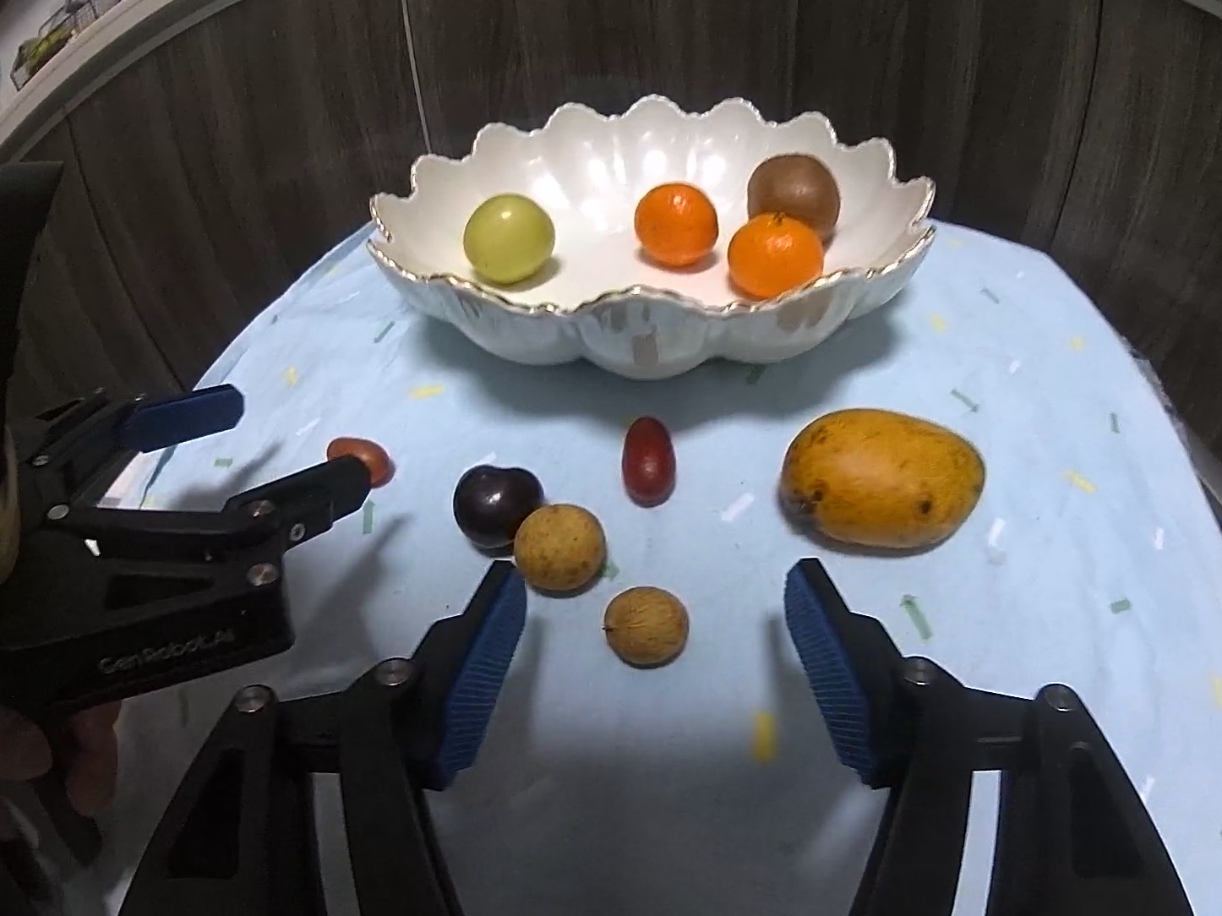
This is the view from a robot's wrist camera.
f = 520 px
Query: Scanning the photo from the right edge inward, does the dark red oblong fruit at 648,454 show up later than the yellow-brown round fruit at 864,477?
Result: yes
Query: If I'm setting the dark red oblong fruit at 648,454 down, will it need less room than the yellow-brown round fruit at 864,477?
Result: yes
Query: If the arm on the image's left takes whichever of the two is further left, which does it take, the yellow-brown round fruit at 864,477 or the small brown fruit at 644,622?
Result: the small brown fruit
